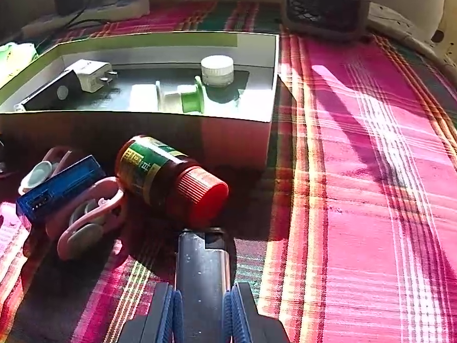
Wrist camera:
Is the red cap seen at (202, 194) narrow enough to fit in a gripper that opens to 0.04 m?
yes
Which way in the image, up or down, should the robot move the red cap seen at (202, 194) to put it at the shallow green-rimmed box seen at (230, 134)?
up
